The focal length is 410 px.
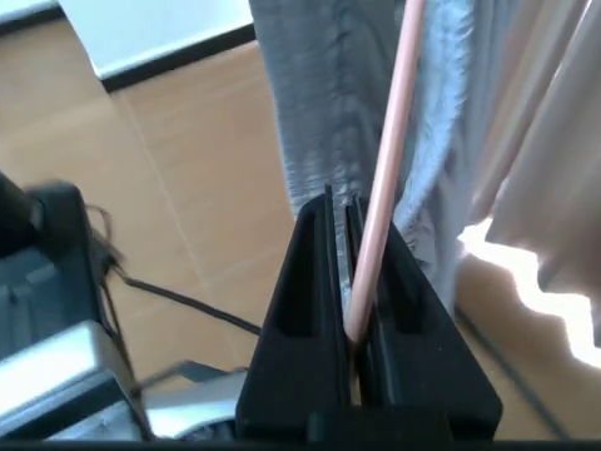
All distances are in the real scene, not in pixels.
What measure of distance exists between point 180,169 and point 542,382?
1.284 meters

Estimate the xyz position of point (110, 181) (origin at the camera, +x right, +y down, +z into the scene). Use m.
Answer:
(-0.699, -0.164, 1.528)

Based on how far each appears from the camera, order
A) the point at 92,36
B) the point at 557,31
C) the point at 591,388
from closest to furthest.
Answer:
the point at 557,31, the point at 591,388, the point at 92,36

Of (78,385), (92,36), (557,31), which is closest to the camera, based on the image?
(78,385)

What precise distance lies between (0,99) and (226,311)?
1.624 metres

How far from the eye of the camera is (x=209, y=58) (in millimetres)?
1850

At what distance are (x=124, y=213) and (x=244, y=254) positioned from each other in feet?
1.594

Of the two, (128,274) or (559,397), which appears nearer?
(559,397)

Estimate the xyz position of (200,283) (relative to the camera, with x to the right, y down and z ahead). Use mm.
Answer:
(-296, 174, 1232)

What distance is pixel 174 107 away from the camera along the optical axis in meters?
1.708

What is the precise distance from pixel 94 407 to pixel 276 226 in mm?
947

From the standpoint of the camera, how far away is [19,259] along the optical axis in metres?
0.450

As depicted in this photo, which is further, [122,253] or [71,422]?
[122,253]

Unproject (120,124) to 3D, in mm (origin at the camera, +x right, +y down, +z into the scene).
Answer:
(-737, -414, 1697)

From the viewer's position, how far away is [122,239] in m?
1.369

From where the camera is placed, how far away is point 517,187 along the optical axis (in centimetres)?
93.4

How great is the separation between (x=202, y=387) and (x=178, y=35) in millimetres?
1682

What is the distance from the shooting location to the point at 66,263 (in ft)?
1.468

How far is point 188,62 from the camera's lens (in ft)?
6.195

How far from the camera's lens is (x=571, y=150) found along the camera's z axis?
0.774 meters

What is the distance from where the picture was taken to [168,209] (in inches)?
55.45

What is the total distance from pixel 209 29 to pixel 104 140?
0.753 metres

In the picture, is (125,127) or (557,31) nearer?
(557,31)
